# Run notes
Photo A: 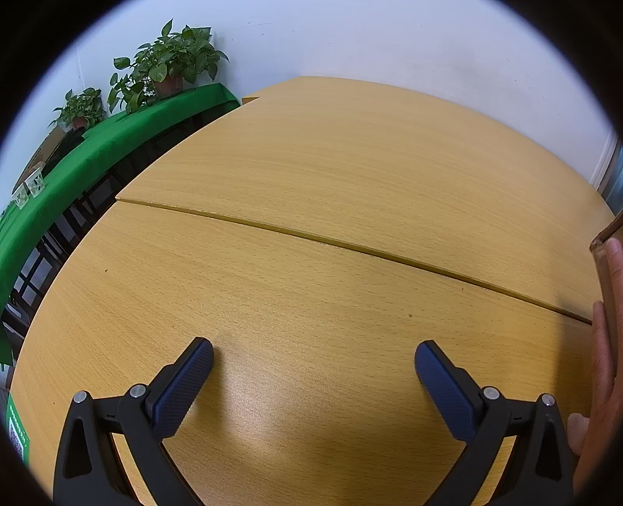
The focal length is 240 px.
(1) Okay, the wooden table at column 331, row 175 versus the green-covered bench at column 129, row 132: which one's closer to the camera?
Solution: wooden table
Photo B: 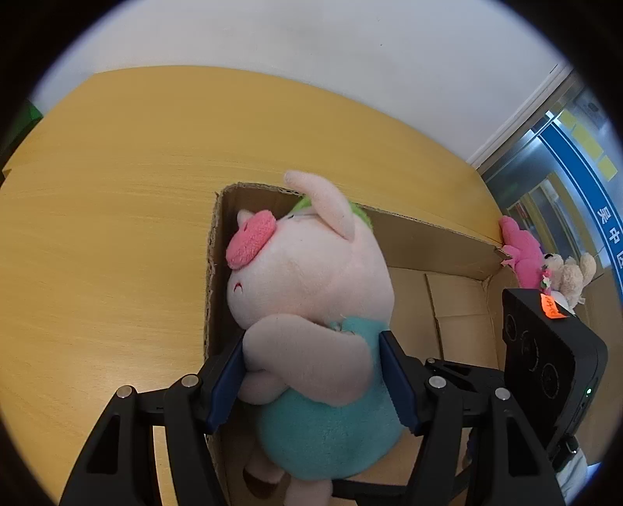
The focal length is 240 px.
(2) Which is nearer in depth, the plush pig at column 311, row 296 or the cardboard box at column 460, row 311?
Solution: plush pig
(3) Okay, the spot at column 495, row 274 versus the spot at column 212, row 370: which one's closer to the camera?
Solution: spot at column 212, row 370
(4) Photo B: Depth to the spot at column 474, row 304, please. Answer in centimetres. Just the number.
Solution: 33.4
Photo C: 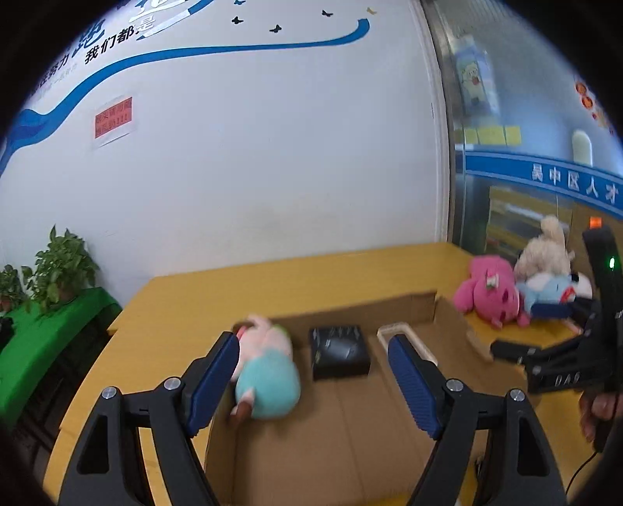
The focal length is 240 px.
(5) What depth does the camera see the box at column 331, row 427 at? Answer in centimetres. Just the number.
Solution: 29.7
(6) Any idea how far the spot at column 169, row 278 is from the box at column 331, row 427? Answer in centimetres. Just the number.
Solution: 85.3
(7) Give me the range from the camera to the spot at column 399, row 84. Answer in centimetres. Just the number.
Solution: 71.1
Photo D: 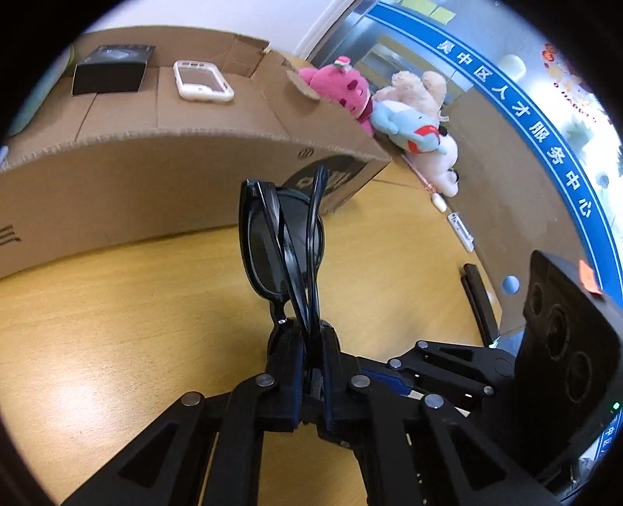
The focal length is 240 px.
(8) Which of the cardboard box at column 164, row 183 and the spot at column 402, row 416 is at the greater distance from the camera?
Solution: cardboard box at column 164, row 183
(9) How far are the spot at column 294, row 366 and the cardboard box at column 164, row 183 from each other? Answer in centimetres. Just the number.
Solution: 10.4
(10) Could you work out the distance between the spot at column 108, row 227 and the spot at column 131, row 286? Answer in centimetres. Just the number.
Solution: 3.8
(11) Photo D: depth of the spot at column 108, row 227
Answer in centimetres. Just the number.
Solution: 9.7
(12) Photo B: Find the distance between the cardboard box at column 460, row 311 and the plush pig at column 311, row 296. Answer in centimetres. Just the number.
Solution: 29.6
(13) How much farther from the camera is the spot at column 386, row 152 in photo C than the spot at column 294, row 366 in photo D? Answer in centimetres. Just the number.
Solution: 74.7
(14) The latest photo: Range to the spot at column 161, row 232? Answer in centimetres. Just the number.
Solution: 13.2
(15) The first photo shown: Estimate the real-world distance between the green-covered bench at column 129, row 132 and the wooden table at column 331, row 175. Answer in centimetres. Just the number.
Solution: 71.8
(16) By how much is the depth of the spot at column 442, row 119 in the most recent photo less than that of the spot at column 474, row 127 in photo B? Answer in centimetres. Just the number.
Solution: 9.7
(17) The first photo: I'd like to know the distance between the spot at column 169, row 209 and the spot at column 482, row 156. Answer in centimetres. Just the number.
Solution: 37.3
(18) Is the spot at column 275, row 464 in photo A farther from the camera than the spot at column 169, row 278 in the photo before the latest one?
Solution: no
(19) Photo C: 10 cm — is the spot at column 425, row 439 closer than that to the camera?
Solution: no
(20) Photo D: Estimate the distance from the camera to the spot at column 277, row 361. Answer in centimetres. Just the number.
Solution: 8.9
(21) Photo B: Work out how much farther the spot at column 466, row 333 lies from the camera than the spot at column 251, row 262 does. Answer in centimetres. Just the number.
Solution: 17.3
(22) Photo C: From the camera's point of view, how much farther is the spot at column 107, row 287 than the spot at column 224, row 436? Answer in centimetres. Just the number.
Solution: 61.5
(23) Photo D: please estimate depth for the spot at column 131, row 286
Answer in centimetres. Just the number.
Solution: 11.5
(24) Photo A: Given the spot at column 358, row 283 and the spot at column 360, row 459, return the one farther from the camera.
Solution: spot at column 358, row 283
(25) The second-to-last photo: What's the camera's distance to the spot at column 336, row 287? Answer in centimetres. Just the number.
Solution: 70.6
